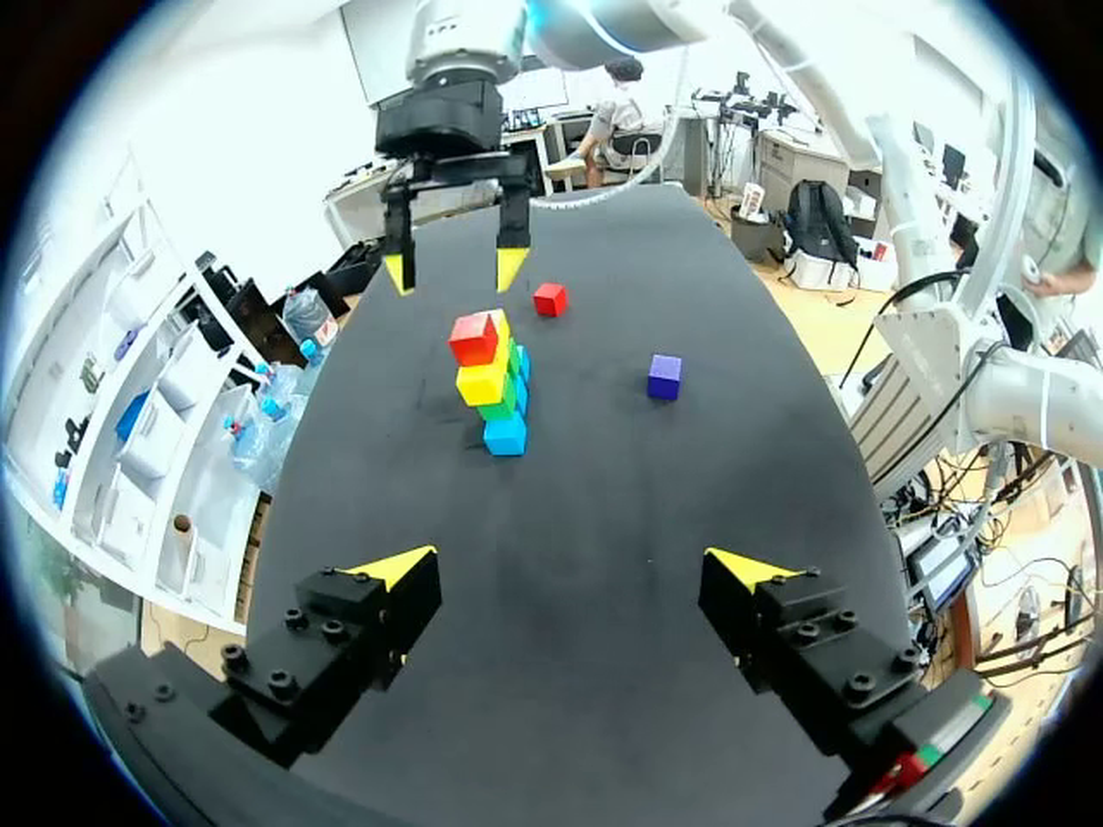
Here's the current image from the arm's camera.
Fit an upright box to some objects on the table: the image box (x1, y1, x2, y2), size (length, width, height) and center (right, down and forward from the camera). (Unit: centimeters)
- purple cube: [648, 355, 682, 400]; [3.0, 3.0, 3.1]; [11.0, -3.2, 34.3] cm

